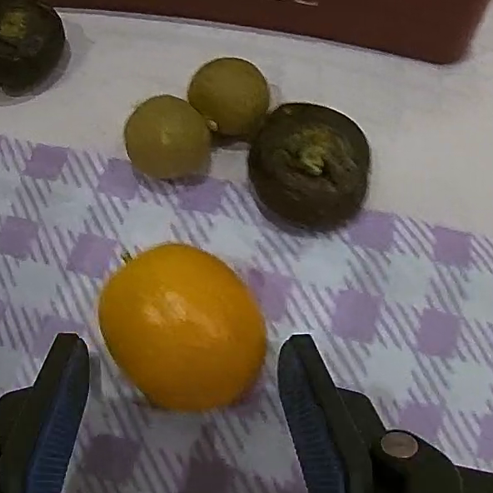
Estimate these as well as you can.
Operator: What gripper opening do I need for the dark wrinkled fruit at x=308, y=163?
A. 48mm
B. 34mm
Robot: B
Operator: The orange at x=183, y=325 — how wide is it in reality?
A. 55mm
B. 91mm
C. 151mm
D. 34mm
Robot: D
Operator: quick check: the dark wrinkled fruit at x=308, y=163 or the orange at x=183, y=325 closer to cam?
A. the dark wrinkled fruit
B. the orange
Robot: B
